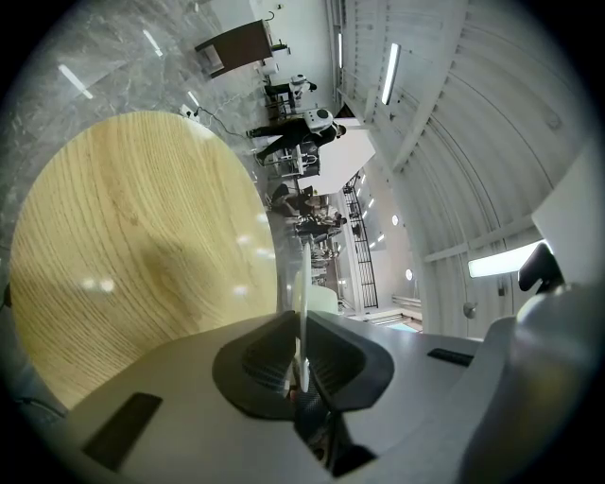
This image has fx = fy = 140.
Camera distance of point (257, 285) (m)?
Estimated at 0.383 m.
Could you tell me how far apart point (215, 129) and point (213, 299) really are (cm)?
Approximately 171.6 cm.
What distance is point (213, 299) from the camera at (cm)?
Maybe 21.0 cm.
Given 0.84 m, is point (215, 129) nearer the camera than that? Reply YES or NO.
NO.
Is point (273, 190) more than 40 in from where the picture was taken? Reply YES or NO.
YES.
